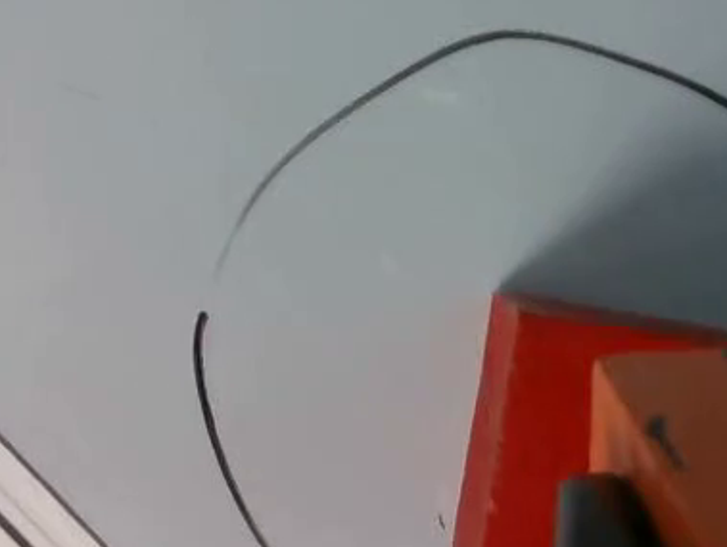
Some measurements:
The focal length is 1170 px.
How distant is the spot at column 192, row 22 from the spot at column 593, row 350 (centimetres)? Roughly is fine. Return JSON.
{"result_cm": 11}
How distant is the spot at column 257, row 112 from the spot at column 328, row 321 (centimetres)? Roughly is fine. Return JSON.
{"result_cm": 4}
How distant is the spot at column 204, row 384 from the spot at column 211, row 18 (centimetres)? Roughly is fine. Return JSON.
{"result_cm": 7}
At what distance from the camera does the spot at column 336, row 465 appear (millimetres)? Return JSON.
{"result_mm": 232}
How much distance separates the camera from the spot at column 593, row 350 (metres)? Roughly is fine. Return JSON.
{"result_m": 0.18}
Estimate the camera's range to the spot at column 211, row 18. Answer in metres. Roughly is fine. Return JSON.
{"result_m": 0.23}
